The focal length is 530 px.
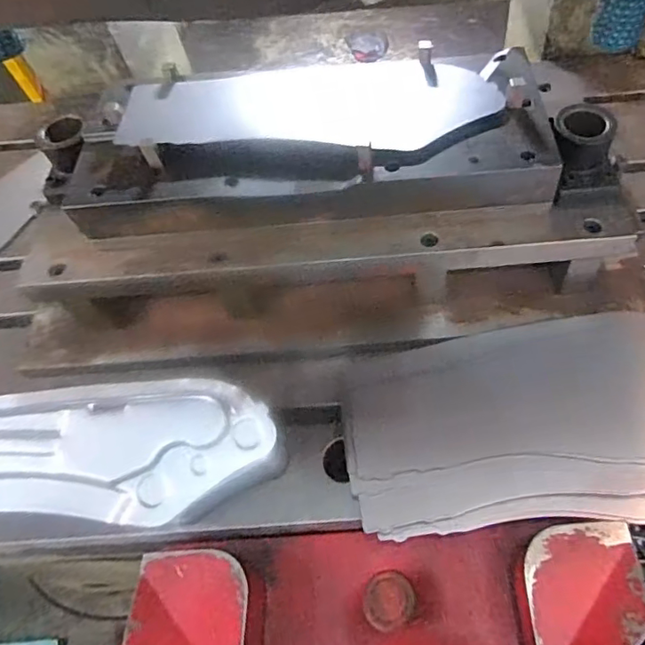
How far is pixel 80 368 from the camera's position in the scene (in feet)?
2.58

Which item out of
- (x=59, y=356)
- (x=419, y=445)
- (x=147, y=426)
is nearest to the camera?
(x=147, y=426)

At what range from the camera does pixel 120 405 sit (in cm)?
55.8

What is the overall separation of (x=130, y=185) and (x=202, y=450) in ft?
1.01

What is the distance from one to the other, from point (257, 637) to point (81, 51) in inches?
40.90

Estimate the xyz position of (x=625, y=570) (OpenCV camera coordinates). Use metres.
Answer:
(0.310, 0.254, 0.523)

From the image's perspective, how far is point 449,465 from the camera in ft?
1.98

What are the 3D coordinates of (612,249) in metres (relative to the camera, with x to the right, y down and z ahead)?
(0.340, -0.086, 0.577)

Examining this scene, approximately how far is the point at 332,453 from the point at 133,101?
490 millimetres

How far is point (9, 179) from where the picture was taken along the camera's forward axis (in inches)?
43.02

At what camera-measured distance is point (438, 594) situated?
620 millimetres

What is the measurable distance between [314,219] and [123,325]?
30.2 centimetres

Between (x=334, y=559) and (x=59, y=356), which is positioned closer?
(x=334, y=559)

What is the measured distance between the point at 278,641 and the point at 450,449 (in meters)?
0.29

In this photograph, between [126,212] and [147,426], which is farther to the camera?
[126,212]

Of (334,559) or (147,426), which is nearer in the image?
(147,426)

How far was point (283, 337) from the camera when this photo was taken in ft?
2.42

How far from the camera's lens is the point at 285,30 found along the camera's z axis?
167.4cm

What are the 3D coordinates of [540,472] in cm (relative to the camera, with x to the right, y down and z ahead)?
(25.3, 17.3, 59.6)

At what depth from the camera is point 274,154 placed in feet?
1.91

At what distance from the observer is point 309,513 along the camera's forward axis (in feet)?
2.16

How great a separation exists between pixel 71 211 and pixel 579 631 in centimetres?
70.1

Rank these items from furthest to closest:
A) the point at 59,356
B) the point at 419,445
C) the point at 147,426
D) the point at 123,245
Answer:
the point at 59,356 → the point at 123,245 → the point at 419,445 → the point at 147,426
